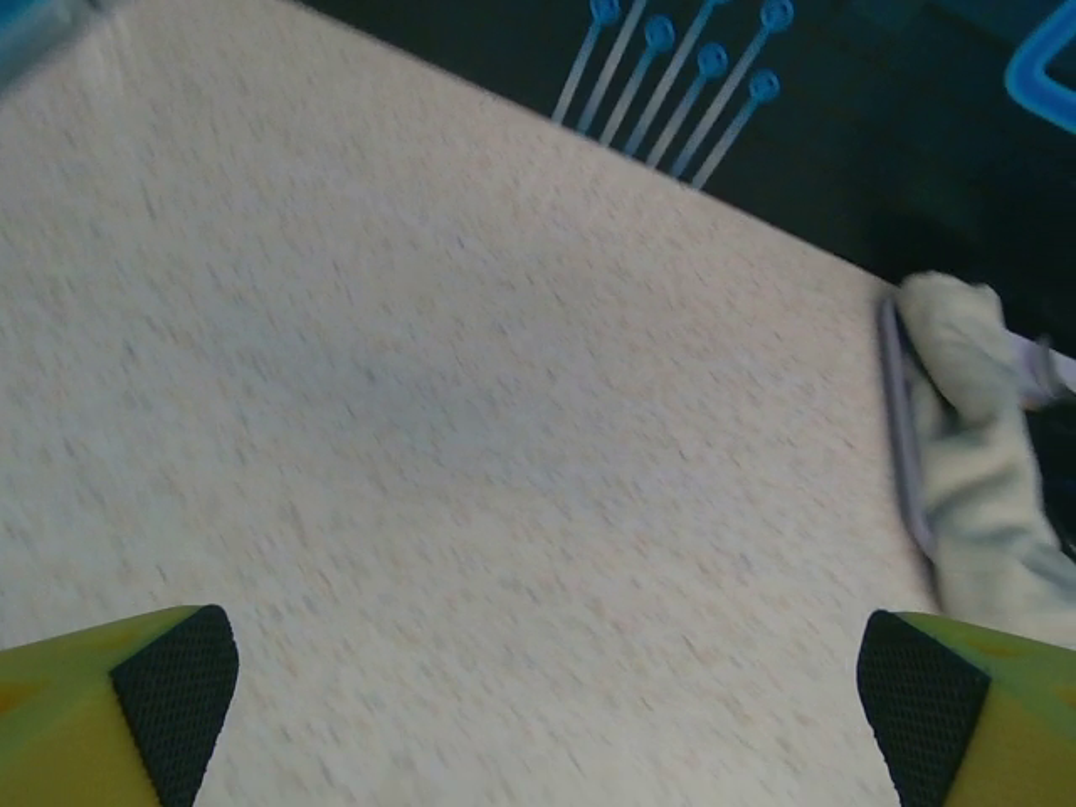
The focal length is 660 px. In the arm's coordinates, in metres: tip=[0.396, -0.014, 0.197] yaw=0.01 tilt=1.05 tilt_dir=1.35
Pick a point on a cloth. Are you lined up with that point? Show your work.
Cloth: pixel (1006, 579)
Going straight down, the gripper lands at: (366, 728)
Error right in the image ≈ 0.308 m
Error up in the image ≈ 0.075 m
Image right, in the arm's axes = (cos(yaw), sin(yaw)) = (cos(0.01), sin(0.01)) = (1.000, 0.010)
Image up, in the arm's axes = (-sin(yaw), cos(yaw)) = (-0.010, 1.000)
Move = error right × image right + error up × image up = 0.308 × (1.000, 0.010) + 0.075 × (-0.010, 1.000) = (0.307, 0.078) m
Target = tip + move = (0.396, -0.014) + (0.307, 0.078) = (0.703, 0.064) m
Distance to move = √(0.307² + 0.078²) = 0.317 m
Lined up (within 0.02 m)? 0.317 ≥ 0.02, so no
